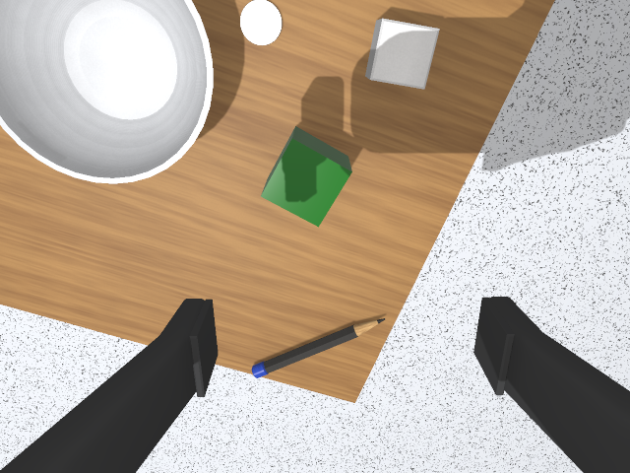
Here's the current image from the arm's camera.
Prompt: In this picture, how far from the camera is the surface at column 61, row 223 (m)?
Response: About 0.287 m.

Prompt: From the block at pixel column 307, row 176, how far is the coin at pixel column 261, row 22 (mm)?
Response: approx 85 mm

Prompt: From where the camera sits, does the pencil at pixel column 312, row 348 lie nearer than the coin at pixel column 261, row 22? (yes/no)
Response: No

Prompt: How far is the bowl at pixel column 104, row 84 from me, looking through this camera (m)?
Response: Around 0.250 m.

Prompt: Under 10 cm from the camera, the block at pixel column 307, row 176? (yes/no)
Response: No

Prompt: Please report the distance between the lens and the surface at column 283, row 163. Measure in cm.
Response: Its depth is about 23.4 cm.

